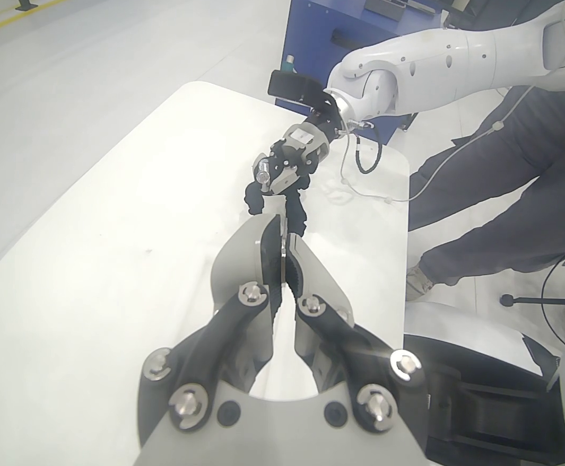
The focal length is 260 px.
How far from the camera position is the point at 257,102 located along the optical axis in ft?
2.112

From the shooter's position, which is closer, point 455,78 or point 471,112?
point 455,78

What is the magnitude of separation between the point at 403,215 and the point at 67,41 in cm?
271.8

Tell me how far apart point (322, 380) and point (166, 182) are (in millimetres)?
466

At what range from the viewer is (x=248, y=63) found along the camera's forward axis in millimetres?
1978

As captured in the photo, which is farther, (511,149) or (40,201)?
(40,201)

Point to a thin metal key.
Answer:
[285,235]

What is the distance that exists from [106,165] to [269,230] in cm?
47.9

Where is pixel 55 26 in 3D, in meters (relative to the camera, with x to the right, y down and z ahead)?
(-1.884, -1.716, 1.933)

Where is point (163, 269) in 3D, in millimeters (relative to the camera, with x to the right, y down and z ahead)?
(-180, 54, 380)

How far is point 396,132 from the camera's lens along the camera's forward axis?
190.8cm

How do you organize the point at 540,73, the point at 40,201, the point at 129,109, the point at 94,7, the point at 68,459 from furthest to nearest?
the point at 94,7, the point at 129,109, the point at 40,201, the point at 540,73, the point at 68,459

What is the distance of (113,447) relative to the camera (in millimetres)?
263

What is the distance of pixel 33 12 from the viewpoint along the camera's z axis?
2038 millimetres

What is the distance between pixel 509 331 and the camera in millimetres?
760

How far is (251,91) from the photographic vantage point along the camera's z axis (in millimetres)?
1786

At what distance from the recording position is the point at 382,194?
21.38 inches

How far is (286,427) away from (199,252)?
0.373 m
